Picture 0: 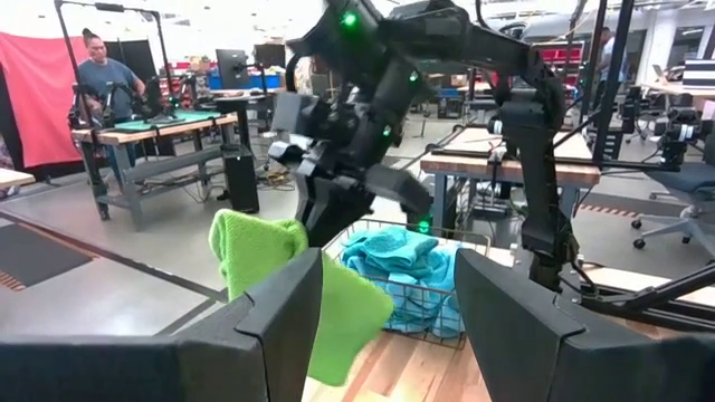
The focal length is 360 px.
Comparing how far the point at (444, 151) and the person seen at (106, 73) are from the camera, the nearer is the point at (444, 151).
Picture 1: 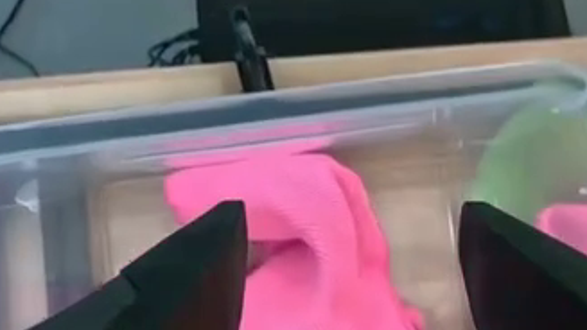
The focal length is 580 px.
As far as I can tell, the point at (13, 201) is one foot from the camera.
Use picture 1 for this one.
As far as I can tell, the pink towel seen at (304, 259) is one foot from the camera.
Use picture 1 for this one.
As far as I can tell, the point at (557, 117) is one foot from the camera.
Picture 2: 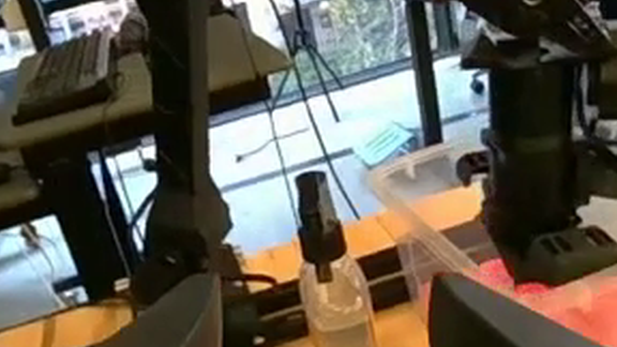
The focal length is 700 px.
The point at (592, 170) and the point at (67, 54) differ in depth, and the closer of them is the point at (592, 170).
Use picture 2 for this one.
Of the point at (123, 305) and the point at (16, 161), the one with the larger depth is the point at (16, 161).
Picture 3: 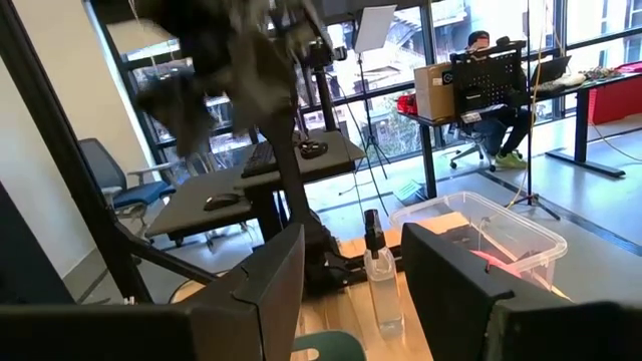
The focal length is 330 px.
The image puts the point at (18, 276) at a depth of seven feet.
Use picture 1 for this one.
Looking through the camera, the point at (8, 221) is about one foot away.
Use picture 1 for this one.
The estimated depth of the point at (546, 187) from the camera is one foot.
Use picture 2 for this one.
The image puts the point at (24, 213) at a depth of three feet.
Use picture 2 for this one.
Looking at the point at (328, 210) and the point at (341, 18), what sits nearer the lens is the point at (328, 210).
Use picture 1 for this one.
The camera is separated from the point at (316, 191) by one foot.
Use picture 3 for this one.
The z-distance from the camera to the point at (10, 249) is seven feet.
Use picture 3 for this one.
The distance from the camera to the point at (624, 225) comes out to seven feet.
